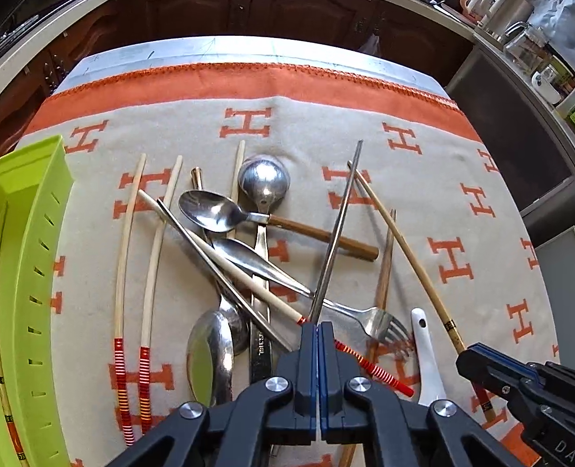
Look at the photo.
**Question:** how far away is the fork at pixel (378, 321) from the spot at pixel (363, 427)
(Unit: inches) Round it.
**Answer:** about 4 in

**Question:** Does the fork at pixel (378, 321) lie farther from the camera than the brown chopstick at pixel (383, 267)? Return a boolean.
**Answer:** false

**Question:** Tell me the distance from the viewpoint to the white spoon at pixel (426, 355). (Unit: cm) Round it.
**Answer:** about 16 cm

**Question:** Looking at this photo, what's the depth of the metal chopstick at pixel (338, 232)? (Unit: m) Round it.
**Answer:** about 0.19 m

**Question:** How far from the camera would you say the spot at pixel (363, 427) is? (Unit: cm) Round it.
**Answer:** about 6 cm

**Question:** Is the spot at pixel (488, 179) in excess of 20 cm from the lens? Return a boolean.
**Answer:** true

